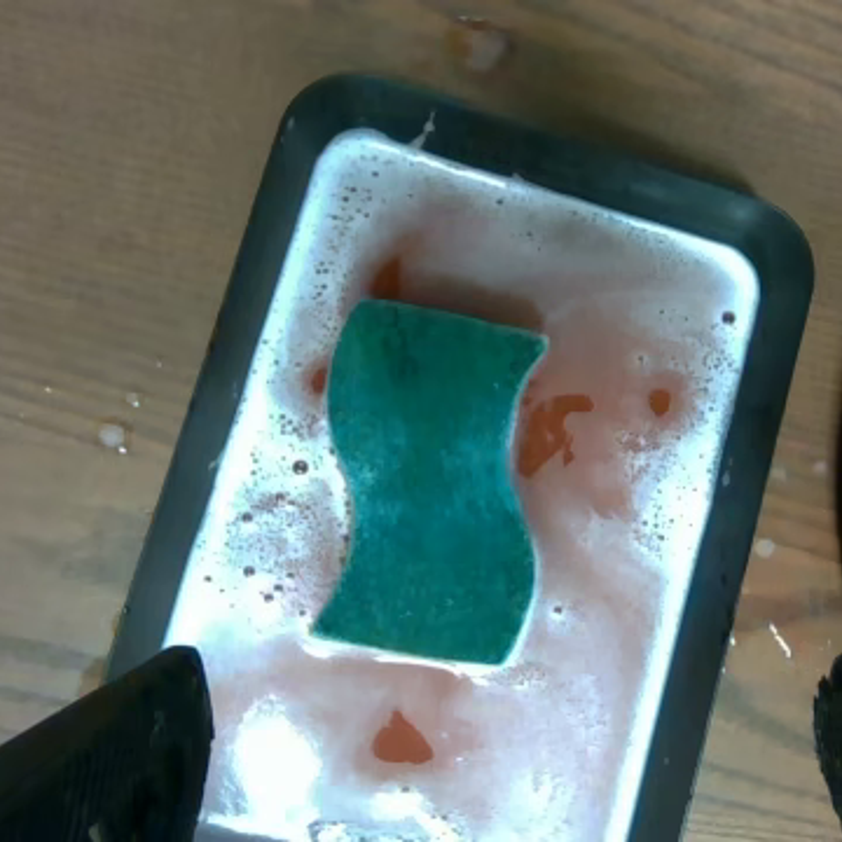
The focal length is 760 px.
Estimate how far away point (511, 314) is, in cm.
28.3
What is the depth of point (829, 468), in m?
0.299
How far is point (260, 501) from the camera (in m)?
0.271
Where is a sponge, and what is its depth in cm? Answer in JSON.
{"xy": [433, 487], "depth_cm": 26.7}
